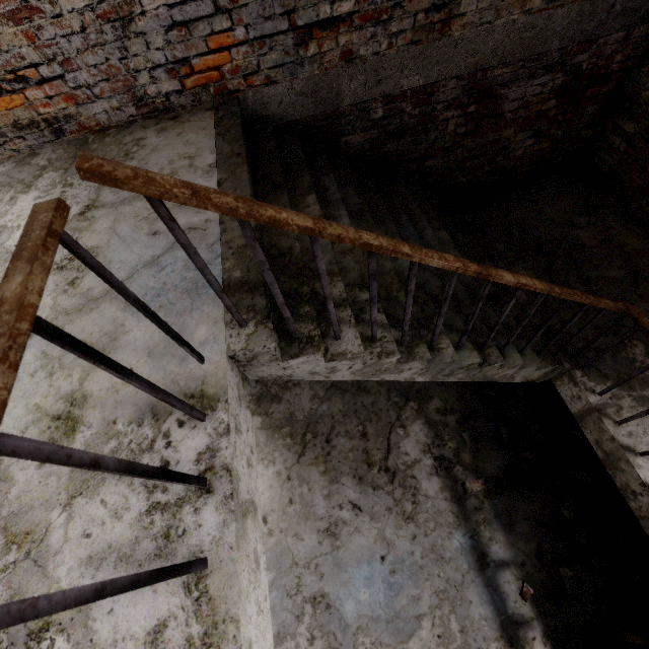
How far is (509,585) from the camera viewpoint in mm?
3531

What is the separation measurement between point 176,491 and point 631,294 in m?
4.07

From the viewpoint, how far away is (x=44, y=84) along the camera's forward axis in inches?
94.1

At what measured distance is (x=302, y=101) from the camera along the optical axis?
112 inches

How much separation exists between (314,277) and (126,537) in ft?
4.97

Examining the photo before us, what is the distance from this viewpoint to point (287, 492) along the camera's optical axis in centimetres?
432

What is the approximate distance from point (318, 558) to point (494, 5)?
5.67 meters

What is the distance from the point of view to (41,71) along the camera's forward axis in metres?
2.33

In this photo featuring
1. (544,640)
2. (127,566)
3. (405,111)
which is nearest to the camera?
(127,566)

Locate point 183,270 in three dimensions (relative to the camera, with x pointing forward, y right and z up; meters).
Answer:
(1.75, -0.76, 0.29)

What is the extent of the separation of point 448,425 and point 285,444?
2.29 m

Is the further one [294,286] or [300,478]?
[300,478]

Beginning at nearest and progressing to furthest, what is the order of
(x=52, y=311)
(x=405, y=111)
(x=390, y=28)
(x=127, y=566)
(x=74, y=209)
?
(x=127, y=566)
(x=52, y=311)
(x=74, y=209)
(x=390, y=28)
(x=405, y=111)

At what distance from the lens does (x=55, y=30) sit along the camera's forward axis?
7.13ft

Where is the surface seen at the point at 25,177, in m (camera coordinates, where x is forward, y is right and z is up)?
(2.51, -2.31, 1.14)

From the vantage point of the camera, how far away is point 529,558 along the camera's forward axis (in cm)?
362

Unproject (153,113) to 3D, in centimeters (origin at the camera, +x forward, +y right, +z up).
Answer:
(268, -141, 174)

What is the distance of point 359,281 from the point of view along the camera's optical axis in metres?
2.15

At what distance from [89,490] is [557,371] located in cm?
334

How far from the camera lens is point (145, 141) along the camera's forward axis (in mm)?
2527

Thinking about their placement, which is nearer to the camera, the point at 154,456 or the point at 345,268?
the point at 154,456

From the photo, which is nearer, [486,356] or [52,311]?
[52,311]

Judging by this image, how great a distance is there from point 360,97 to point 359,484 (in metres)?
4.33
